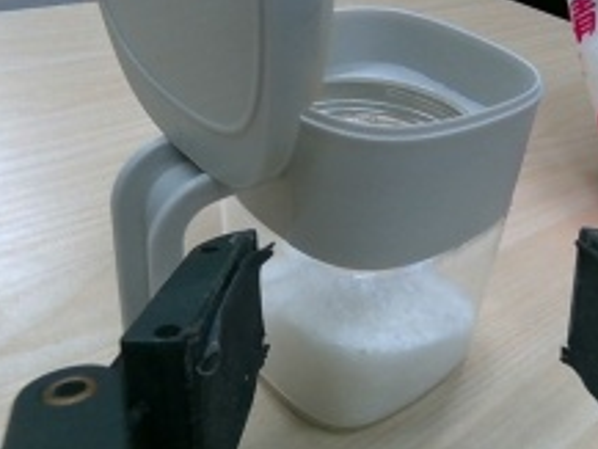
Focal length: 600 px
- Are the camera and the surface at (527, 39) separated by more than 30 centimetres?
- Yes
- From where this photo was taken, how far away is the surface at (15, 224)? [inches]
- ~10.4 inches
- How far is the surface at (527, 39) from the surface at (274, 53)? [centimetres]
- ~48.1 centimetres
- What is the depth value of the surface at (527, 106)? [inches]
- ~5.5 inches
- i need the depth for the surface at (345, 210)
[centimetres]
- ~13.3 centimetres
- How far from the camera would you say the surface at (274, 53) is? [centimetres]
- ~9.0 centimetres
